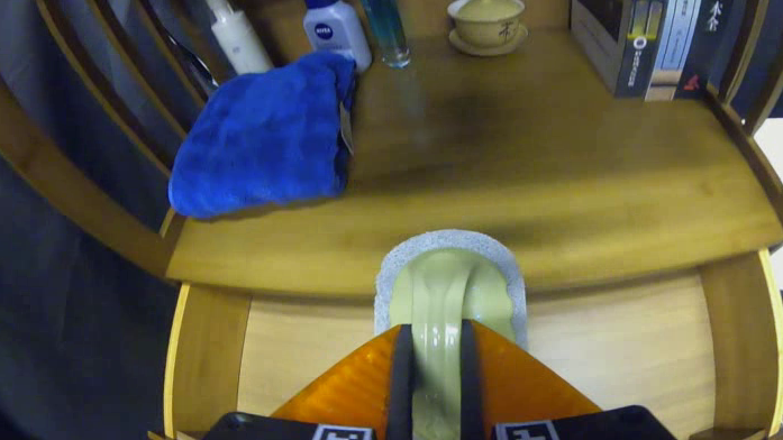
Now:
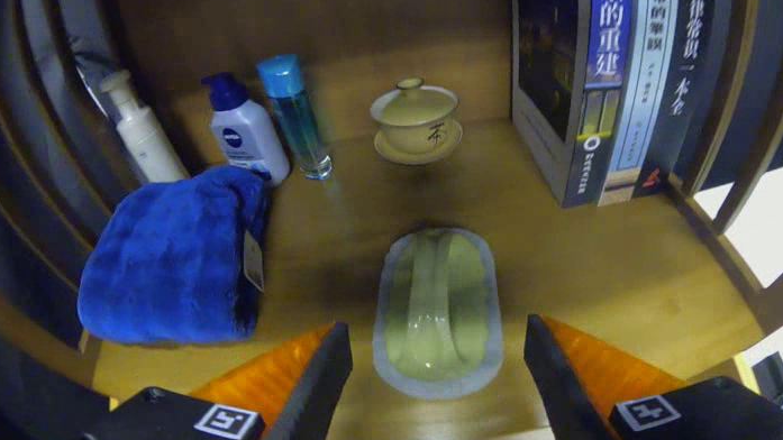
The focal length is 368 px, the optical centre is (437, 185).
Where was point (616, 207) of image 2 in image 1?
[660, 103]
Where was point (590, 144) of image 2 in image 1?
[638, 43]
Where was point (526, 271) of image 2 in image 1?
[582, 144]
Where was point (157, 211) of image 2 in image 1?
[254, 93]
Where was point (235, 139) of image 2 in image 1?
[326, 32]
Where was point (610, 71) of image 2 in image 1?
out of view
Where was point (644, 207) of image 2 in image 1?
[685, 106]
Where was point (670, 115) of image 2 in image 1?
[706, 30]
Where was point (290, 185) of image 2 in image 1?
[373, 73]
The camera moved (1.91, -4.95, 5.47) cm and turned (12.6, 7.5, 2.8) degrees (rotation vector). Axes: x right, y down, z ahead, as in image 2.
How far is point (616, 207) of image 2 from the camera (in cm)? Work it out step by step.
In image 1: (660, 103)
Lens distortion: too large to triangulate
Estimated depth ≈ 29.4 cm
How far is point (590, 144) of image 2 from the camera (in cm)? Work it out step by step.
In image 1: (638, 43)
Lens distortion: too large to triangulate
Estimated depth ≈ 25.3 cm
